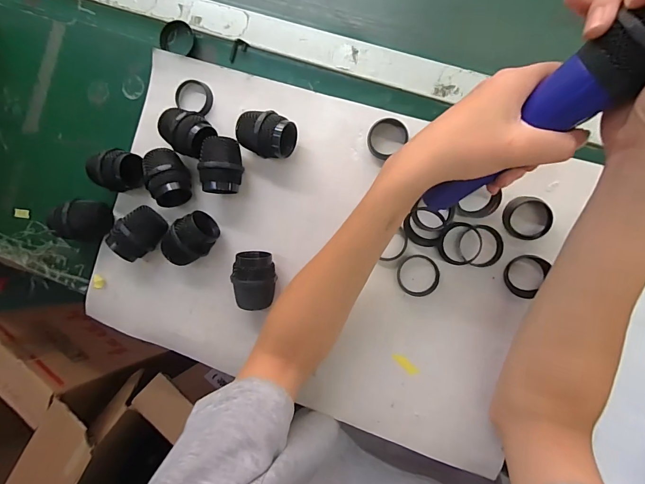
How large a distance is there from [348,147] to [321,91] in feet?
0.24

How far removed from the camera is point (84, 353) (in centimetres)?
80.2

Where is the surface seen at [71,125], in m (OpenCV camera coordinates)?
(-0.317, -0.147, 0.458)

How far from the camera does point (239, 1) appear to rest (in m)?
0.43

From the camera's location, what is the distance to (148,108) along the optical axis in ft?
1.46

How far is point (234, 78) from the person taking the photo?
0.42 meters

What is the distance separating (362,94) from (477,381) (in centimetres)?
33.5

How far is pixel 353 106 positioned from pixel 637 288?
303 mm

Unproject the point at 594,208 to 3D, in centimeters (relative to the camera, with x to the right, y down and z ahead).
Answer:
(19.5, -2.4, 26.0)

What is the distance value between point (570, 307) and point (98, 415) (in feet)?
2.99

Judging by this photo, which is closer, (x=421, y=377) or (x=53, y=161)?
(x=421, y=377)

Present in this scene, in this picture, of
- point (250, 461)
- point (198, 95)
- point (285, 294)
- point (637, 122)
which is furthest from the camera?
point (198, 95)

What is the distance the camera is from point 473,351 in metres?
0.38

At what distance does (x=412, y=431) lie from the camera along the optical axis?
39.0 cm

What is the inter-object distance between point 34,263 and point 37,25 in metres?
0.31

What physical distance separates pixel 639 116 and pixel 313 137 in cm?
28.3

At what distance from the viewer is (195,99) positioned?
424 millimetres

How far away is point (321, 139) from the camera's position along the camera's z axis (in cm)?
41.1

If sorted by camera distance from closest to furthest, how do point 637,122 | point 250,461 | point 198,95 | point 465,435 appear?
point 637,122 → point 250,461 → point 465,435 → point 198,95

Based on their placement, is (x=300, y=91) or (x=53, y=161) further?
(x=53, y=161)

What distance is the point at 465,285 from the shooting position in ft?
1.27

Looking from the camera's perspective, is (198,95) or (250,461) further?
(198,95)

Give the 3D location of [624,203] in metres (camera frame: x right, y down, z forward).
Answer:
(0.197, -0.025, 0.236)
